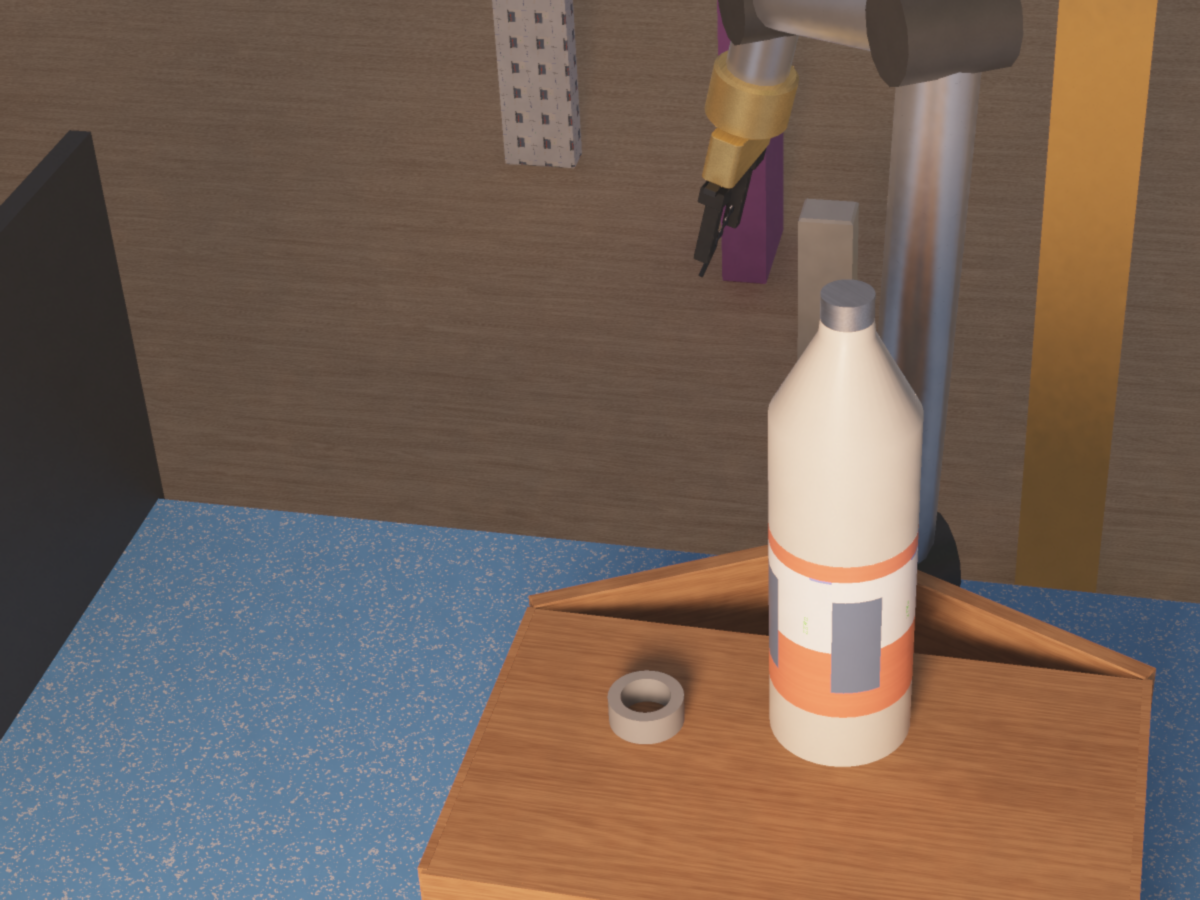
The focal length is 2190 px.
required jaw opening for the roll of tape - 5 centimeters
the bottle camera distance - 124 centimeters
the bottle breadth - 9 centimeters
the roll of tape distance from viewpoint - 140 centimeters
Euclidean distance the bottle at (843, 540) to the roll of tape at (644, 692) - 21 centimeters
